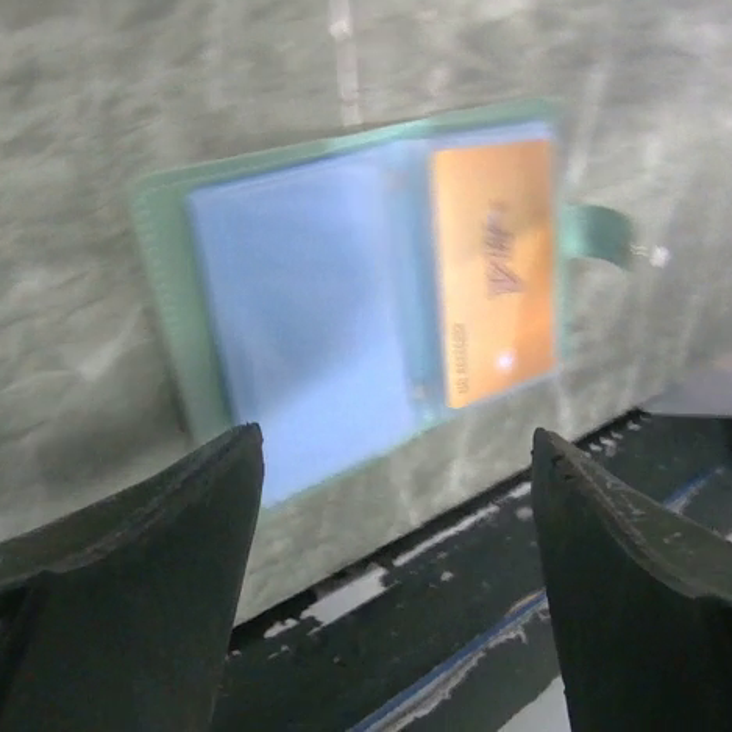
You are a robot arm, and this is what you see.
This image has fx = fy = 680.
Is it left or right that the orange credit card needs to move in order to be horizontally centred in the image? left
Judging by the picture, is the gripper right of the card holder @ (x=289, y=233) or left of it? right
